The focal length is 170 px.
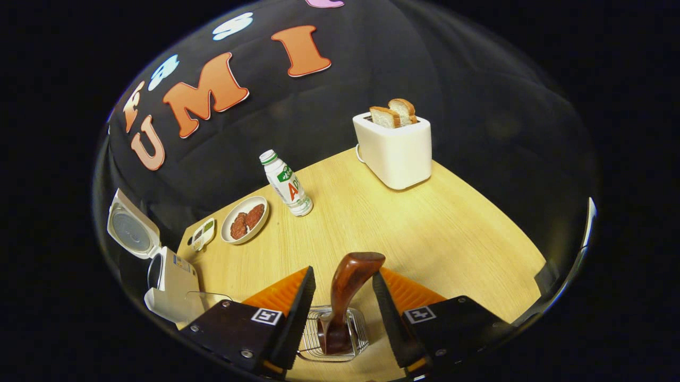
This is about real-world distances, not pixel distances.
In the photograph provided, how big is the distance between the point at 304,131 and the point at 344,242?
529 mm

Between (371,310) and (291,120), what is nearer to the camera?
(371,310)

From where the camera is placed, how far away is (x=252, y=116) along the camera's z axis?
1.742ft

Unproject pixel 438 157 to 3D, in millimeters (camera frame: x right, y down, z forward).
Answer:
(524, -230, 791)

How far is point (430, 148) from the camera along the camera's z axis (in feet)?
1.055

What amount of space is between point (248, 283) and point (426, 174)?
20.59 inches

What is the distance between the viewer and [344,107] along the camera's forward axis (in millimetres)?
613

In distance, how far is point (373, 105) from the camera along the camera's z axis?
2.074ft

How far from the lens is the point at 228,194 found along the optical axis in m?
0.692

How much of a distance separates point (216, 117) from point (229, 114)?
0.196ft

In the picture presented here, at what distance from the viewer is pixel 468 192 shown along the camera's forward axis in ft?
1.020

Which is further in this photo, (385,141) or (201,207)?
(201,207)

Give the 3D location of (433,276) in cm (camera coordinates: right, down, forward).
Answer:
(14.8, 14.8, 21.4)

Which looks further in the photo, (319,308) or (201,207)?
(201,207)

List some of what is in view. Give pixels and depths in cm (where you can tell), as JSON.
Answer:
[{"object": "small dish", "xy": [203, 233], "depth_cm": 54.3}, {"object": "white toaster", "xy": [396, 148], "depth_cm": 31.1}, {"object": "small white bottle", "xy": [287, 183], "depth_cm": 37.7}, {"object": "wire chopstick holder", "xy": [358, 332]}, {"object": "open cooker", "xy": [170, 275]}, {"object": "wooden table", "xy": [425, 233], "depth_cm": 28.5}]

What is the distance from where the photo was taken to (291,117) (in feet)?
1.921

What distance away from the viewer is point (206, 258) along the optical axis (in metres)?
0.432

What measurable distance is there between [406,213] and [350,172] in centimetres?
25.8
